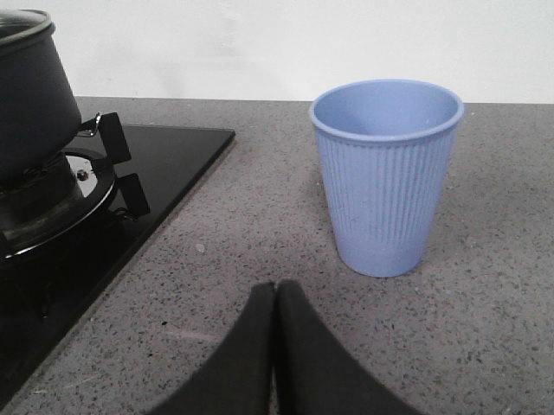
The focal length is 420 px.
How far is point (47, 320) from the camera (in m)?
0.26
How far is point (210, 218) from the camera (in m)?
0.35
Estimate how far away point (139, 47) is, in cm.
56.1
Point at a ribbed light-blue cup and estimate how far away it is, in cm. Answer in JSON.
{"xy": [382, 231], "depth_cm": 24.0}
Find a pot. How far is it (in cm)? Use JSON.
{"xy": [39, 111], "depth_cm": 30.8}
